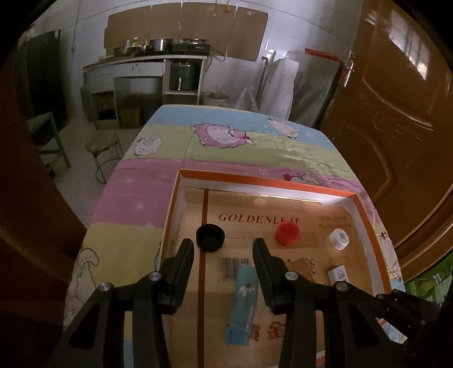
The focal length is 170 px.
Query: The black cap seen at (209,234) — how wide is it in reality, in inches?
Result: Approximately 1.2 in
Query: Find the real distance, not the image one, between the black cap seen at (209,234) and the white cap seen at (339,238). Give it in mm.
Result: Approximately 173 mm
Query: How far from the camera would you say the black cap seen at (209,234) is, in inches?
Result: Approximately 7.0 in
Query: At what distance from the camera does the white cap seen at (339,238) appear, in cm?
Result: Approximately 19.6 cm
